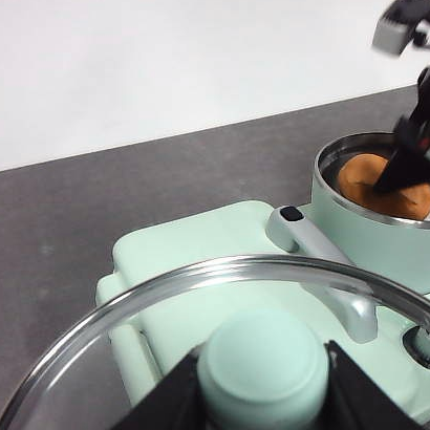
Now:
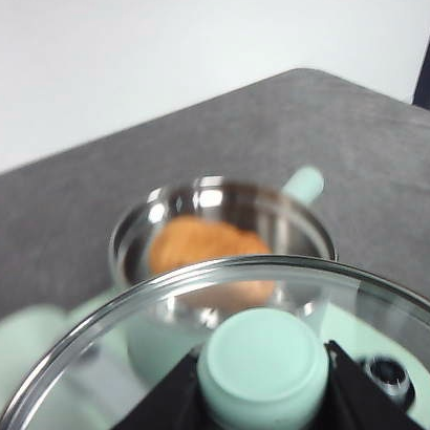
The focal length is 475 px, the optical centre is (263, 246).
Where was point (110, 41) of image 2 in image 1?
[319, 30]
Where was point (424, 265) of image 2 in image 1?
out of view
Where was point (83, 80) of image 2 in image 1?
[292, 60]
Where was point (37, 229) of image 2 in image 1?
[242, 166]
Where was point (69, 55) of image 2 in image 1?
[287, 38]
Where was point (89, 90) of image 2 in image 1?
[294, 69]
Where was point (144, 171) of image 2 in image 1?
[325, 138]
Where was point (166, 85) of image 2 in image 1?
[354, 72]
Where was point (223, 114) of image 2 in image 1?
[399, 103]
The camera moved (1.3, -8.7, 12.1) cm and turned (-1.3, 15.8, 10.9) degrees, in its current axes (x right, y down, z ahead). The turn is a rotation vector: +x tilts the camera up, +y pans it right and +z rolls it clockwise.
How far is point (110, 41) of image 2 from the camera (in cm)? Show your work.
Same point in image 1: (319, 30)
Lens distortion: small
Without the rotation = (319, 30) rotated by (1.3, -15.8, -10.9) degrees = (143, 19)
Shift in x = 143 - 110 = 33 px
Pixels from centre = 143 - 263 = -120 px
Depth = (focal length · move right - pixels from centre · move ahead) / shift = (475 · 1.3 - (-120) · 12.1) / 33 = (617.5 - (-1452)) / 33 = 2069.5 / 33 = 62.7 cm
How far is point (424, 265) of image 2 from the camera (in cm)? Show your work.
Same point in image 1: out of view, so can't triangulate
Depth ≈ 54.7 cm
